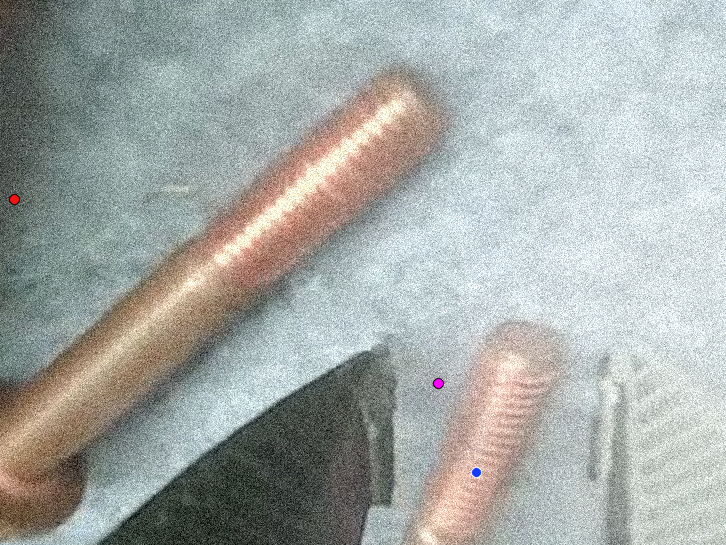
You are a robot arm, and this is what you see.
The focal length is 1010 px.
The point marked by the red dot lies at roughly 11.3cm from the camera.
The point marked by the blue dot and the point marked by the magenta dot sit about 1.1cm from each other.
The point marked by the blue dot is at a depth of 12.0cm.
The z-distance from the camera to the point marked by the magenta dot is 12.2cm.
